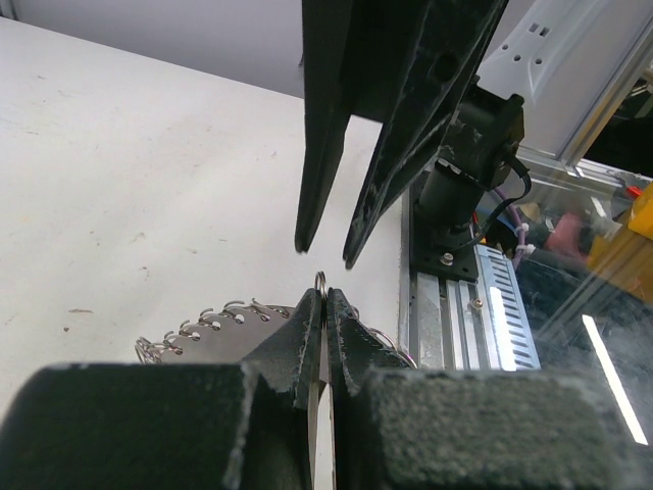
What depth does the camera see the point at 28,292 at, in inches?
Approximately 11.2 inches.

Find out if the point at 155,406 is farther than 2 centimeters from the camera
Yes.

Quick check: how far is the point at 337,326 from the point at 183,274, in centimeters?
Approximately 25.5 centimeters.

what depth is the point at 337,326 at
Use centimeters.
Approximately 10.4 centimeters.

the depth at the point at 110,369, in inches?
Approximately 1.4 inches.

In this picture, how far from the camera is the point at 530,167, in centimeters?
Approximately 65.8 centimeters.

